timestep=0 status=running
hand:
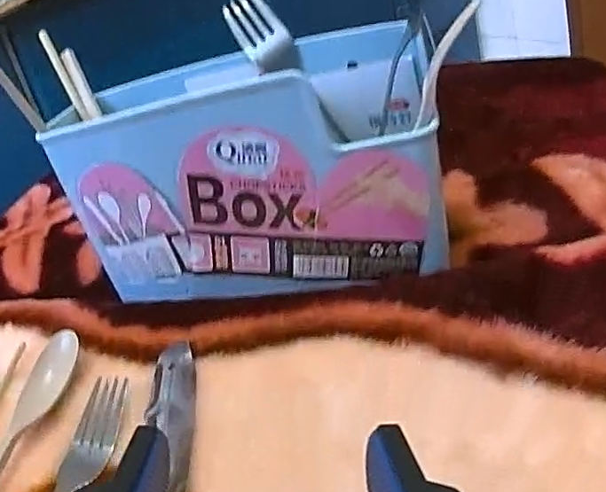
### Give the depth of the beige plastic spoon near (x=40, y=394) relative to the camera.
9.0 inches

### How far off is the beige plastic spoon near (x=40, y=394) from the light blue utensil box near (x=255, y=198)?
5.4 inches

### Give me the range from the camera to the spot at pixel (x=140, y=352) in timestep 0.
9.9 inches

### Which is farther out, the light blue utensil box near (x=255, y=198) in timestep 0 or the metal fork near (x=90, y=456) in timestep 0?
The light blue utensil box

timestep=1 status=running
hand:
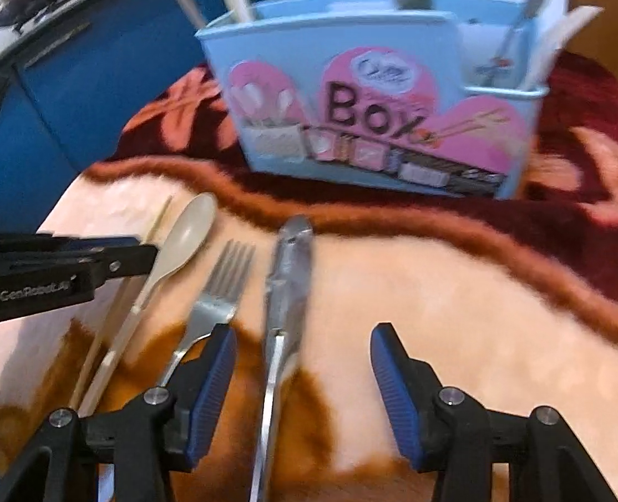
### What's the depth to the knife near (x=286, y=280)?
6.7 inches

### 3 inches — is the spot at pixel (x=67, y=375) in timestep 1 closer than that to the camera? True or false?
False

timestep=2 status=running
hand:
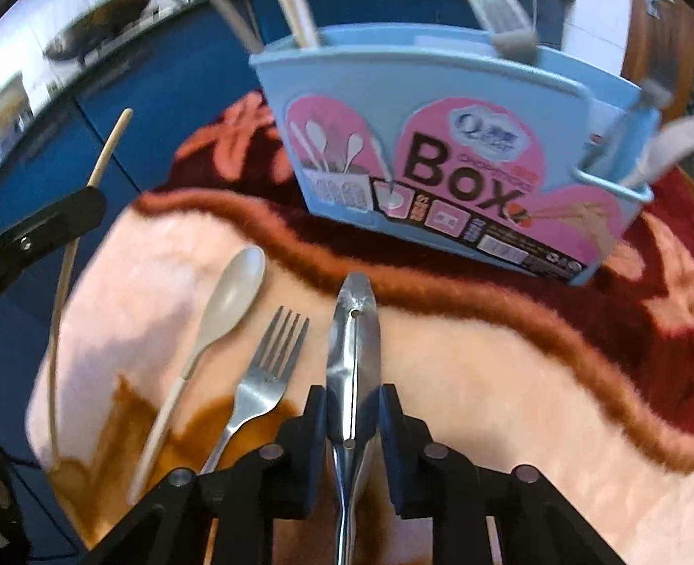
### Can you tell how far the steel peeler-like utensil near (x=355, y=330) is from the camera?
5.1 inches

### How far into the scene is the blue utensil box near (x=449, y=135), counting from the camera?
4.1 inches

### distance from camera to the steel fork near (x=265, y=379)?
5.4 inches

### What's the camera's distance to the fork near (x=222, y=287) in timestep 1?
7.0 inches

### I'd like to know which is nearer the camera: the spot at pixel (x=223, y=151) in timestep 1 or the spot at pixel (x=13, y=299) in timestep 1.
The spot at pixel (x=13, y=299) in timestep 1

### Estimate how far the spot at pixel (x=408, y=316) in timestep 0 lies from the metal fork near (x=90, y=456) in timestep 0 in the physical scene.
5.9 inches

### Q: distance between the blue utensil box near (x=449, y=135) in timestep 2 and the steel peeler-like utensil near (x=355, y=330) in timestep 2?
3.5 inches

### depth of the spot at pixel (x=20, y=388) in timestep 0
9.8 inches

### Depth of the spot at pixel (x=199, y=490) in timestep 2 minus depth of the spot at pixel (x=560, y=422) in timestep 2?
-1.6 inches

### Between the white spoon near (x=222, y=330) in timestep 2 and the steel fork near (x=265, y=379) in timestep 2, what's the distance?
1.4 inches

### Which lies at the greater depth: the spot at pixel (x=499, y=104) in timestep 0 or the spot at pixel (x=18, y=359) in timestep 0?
The spot at pixel (x=499, y=104) in timestep 0

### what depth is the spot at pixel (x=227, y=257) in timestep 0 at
10.4 inches

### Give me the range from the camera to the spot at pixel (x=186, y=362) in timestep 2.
5.6 inches

